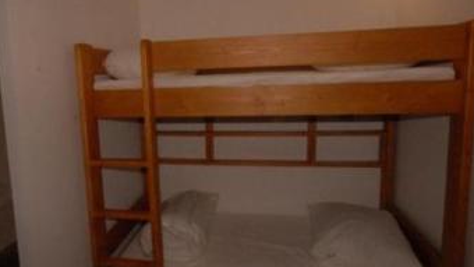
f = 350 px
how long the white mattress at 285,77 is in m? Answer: Around 1.65 metres
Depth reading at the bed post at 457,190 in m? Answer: Around 1.59 metres
